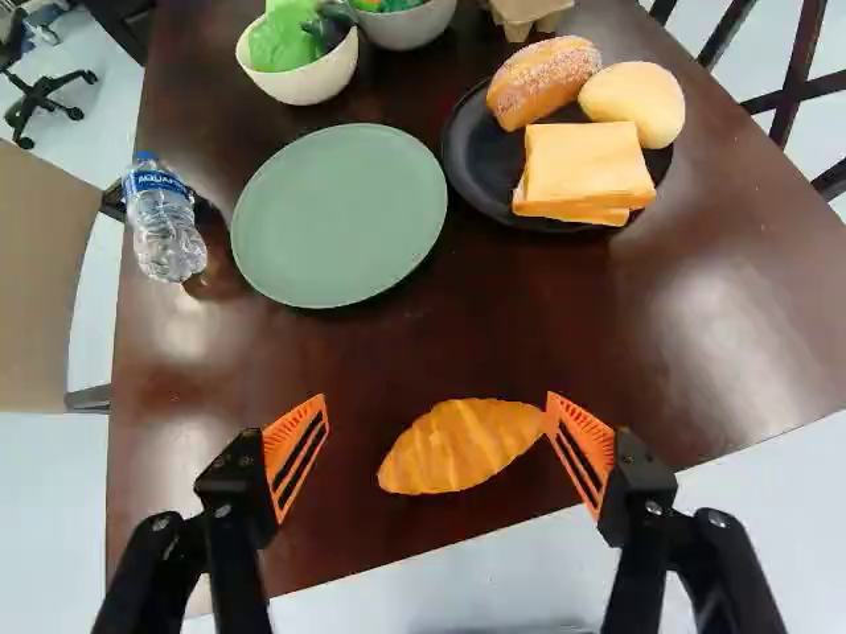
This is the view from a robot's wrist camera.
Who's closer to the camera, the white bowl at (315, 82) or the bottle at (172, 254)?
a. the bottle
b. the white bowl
a

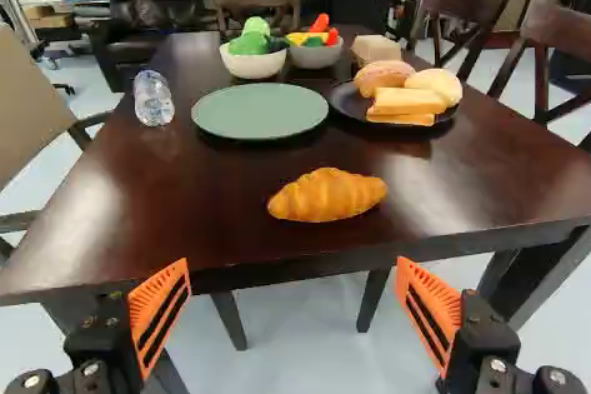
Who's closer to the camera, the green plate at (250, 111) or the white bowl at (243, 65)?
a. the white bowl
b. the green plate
b

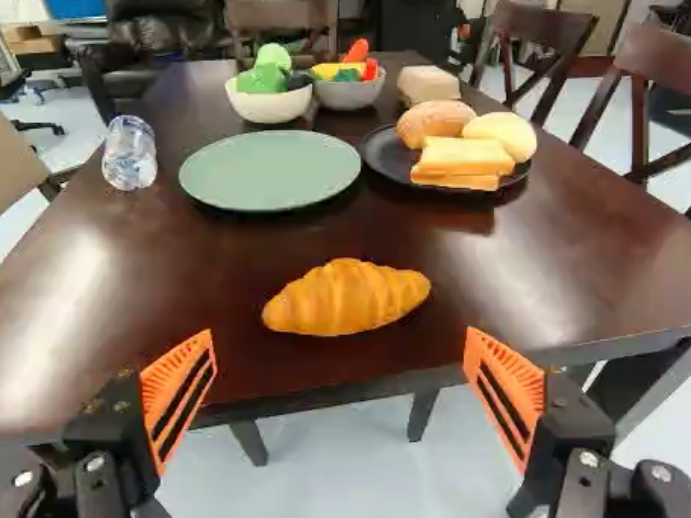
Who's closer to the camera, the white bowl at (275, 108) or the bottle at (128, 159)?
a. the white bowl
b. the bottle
b

